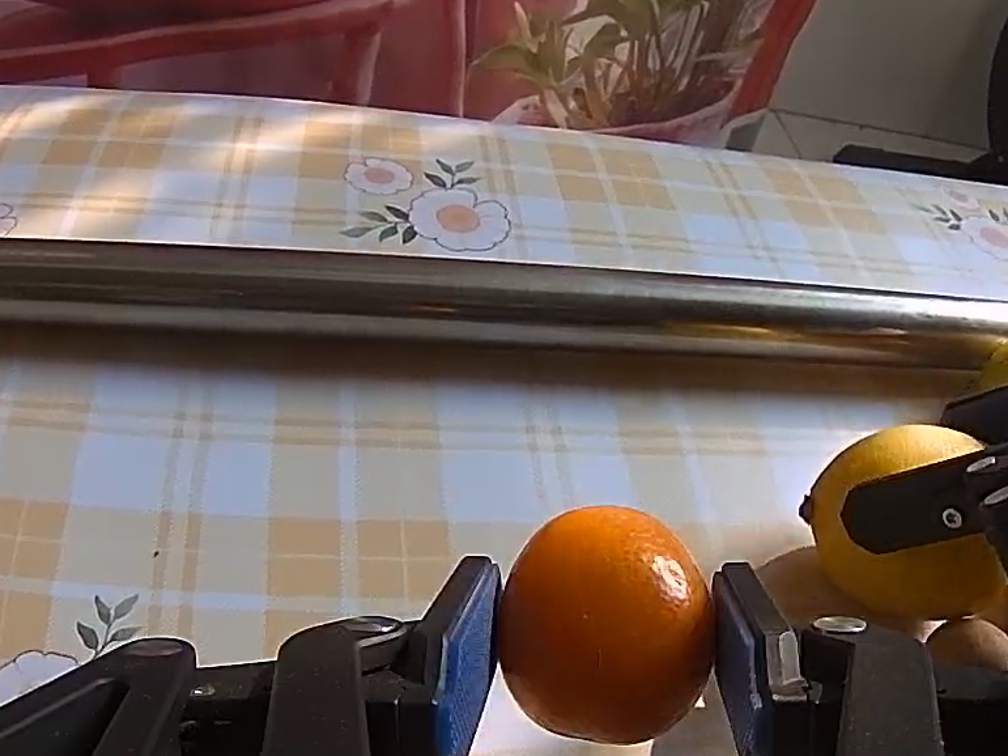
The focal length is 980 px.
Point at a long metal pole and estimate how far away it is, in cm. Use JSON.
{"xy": [33, 283], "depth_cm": 25.9}
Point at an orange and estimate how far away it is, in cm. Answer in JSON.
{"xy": [607, 607], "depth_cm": 13.6}
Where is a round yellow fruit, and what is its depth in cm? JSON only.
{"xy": [948, 577], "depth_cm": 24.0}
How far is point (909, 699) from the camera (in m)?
0.087
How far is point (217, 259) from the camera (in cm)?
27.9
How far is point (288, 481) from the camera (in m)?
0.260
